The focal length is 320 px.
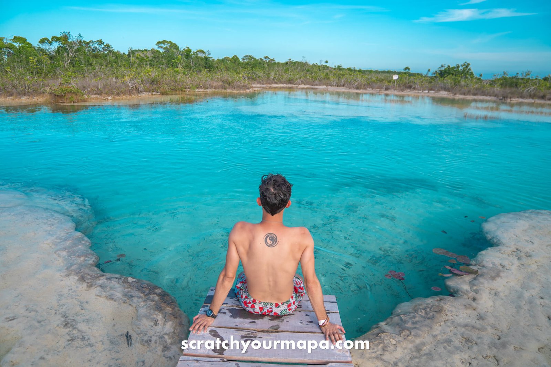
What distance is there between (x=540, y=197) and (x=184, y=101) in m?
19.8

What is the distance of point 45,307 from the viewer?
2994mm

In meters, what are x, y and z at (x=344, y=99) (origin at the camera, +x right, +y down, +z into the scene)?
(5.81, -7.04, 26.78)

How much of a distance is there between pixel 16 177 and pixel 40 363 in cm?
656

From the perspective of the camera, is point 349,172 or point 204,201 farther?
point 349,172

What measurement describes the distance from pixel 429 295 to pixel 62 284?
13.8 ft

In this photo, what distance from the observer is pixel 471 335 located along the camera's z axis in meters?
2.82

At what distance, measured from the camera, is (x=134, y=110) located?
16.8 m

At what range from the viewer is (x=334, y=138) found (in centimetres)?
1216

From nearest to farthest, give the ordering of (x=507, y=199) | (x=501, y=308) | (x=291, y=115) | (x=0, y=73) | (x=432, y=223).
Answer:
(x=501, y=308), (x=432, y=223), (x=507, y=199), (x=291, y=115), (x=0, y=73)

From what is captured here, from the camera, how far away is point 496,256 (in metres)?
4.11

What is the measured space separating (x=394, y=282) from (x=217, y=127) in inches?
422

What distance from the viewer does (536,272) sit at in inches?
148

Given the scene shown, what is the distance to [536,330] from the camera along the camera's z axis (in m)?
2.89

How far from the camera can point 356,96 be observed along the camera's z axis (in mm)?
30500

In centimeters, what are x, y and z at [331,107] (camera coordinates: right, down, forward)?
(375, -513, 2136)

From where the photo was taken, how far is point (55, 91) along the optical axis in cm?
1834

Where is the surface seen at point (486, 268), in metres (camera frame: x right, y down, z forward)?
(2.56, 1.03, 3.87)

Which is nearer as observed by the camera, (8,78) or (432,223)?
(432,223)

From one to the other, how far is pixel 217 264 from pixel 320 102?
21.5 meters

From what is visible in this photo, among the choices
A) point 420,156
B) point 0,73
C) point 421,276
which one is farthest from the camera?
point 0,73

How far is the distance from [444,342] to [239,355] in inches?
72.4

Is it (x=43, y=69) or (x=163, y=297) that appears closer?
(x=163, y=297)
